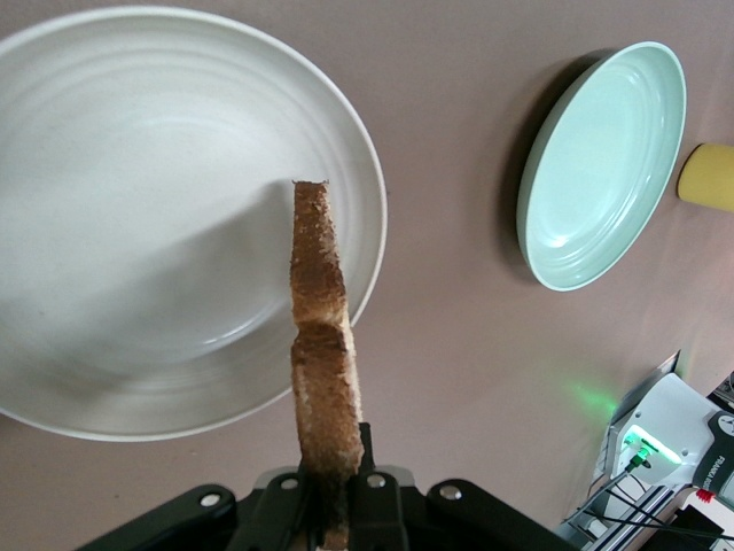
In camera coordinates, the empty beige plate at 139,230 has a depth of 19.5 cm.
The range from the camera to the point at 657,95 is 36.1 cm.
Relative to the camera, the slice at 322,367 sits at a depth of 11.9 cm.
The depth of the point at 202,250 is 21.3 cm.
